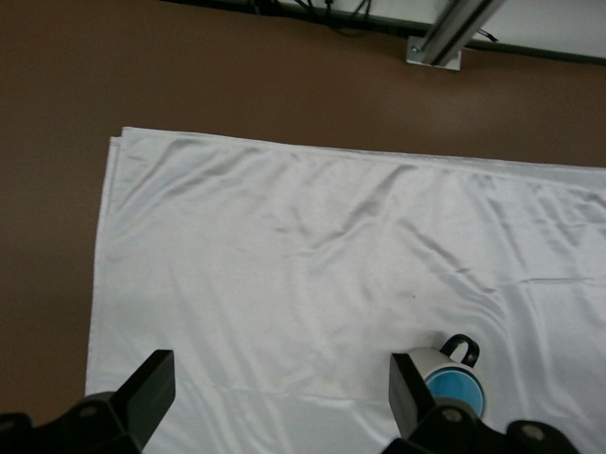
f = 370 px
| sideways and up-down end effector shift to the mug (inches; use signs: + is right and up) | (7, -5) |
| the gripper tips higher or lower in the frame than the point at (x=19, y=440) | higher |
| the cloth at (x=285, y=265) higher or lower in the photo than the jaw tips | higher |
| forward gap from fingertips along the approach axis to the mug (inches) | 10 |
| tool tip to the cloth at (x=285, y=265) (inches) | 14 |
